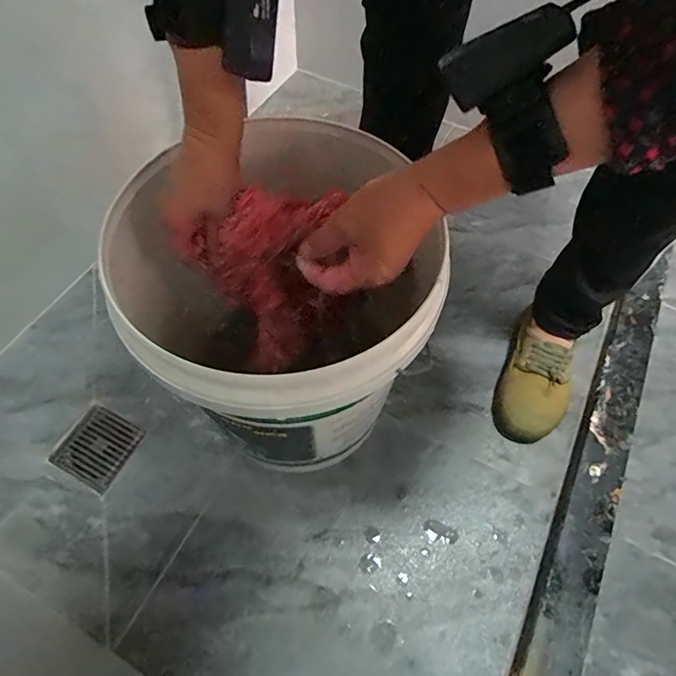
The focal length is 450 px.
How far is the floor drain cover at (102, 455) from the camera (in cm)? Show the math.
Edges: (119, 415), (74, 478)
Real size ≈ 10.7 cm
Size in the image = sqrt((119 - 74)^2 + (478 - 415)^2) = 77 px
Distance = focal length * real size / size in the image = 450 * 10.7 / 77 = 62.5 cm
